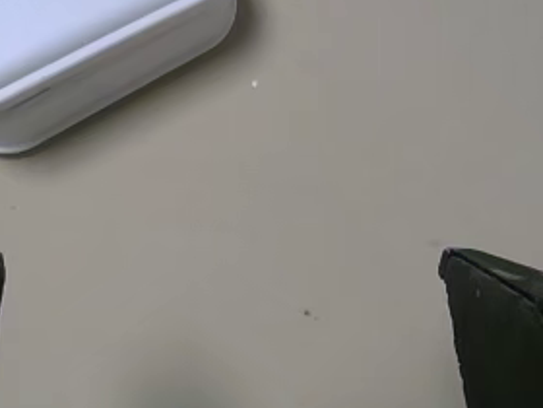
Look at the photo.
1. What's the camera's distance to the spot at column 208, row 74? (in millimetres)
210
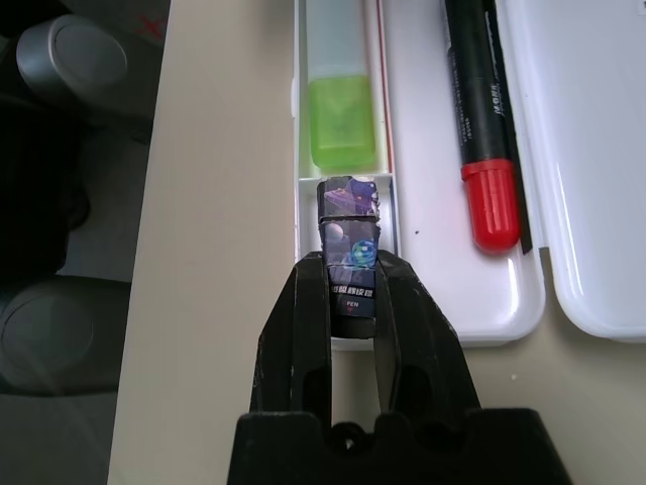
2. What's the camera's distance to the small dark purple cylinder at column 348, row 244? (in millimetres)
119
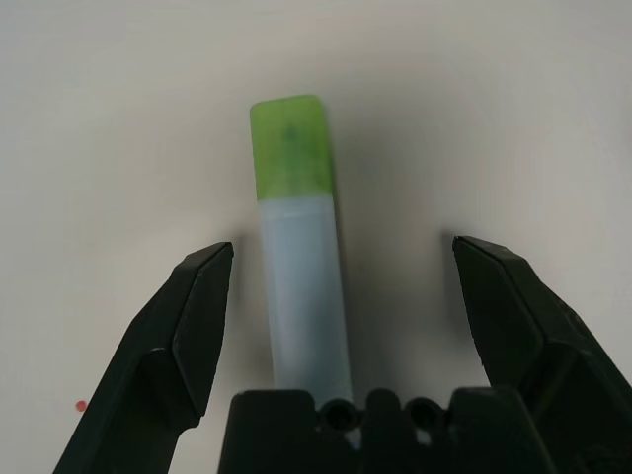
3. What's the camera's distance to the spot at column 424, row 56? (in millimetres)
133
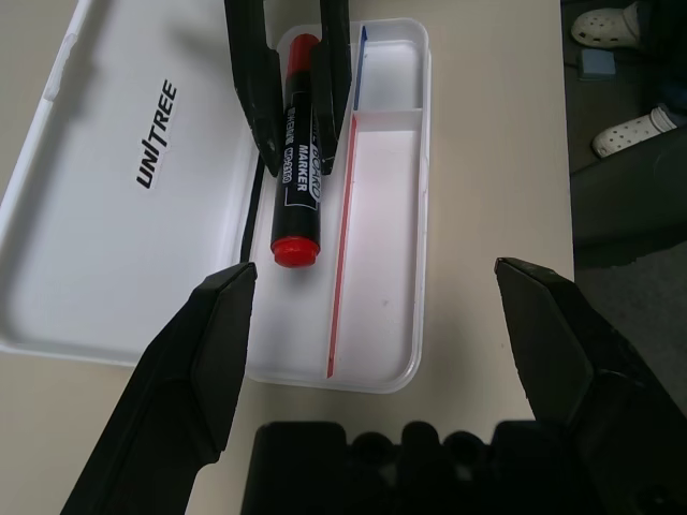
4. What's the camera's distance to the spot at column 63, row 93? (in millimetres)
146
